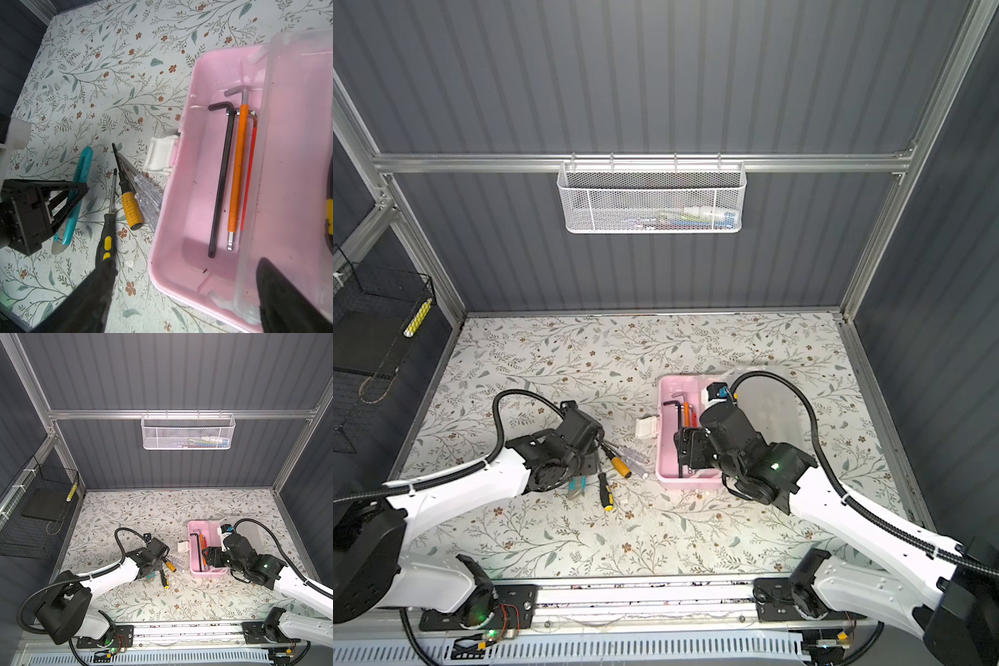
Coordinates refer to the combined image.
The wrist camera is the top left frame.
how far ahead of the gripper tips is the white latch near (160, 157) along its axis 6.6 inches
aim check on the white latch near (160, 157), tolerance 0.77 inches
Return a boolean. False
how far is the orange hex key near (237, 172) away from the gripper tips 6.5 inches
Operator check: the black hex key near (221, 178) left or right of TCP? Right
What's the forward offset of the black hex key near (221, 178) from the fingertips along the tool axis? 5.9 inches
